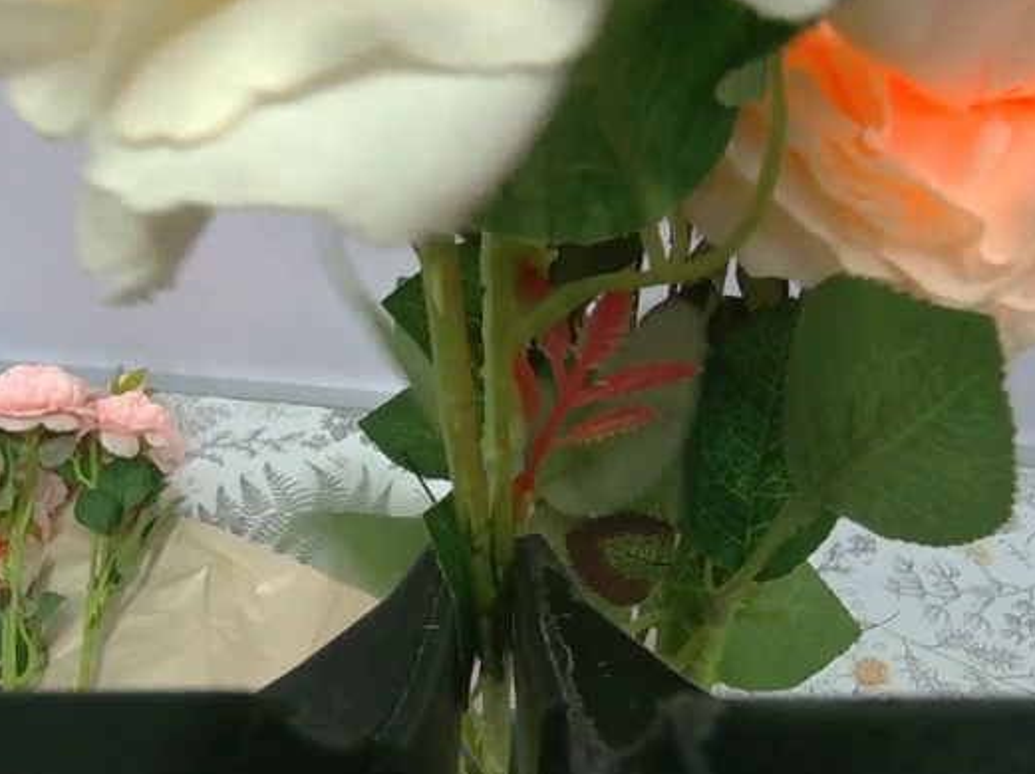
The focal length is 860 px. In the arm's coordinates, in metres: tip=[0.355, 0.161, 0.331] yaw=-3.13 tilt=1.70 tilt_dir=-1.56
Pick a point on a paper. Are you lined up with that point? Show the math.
Paper: at (231, 612)
Where the gripper would land if lowered straight down: (490, 554)
Gap right in the image: about -0.168 m
Gap up in the image: about 0.215 m (as if seen from straight overhead; perspective puts the point's pixel below the landing spot)
Image right, in the arm's axes = (cos(yaw), sin(yaw)) = (cos(-3.13), sin(-3.13)) = (-1.000, -0.012)
Image up, in the arm's axes = (-sin(yaw), cos(yaw)) = (0.012, -1.000)
Move = gap right * image right + gap up * image up = -0.168 * (-1.000, -0.012) + 0.215 * (0.012, -1.000) = (0.171, -0.213) m
New position = tip + move = (0.355, 0.161) + (0.171, -0.213) = (0.526, -0.052) m
Distance to move = sqrt(0.171^2 + (-0.213)^2) = 0.273 m
Lined up (within 0.02 m)? 0.273 >= 0.02, so no
